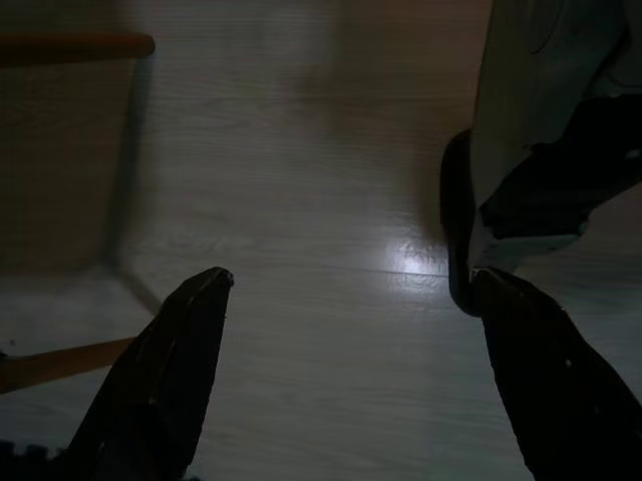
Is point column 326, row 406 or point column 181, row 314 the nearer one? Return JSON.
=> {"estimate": "point column 181, row 314"}
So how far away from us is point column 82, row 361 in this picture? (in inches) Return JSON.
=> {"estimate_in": 16.3}
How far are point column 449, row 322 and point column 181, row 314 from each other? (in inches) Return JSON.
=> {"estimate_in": 18.3}
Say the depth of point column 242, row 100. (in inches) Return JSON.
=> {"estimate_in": 19.6}
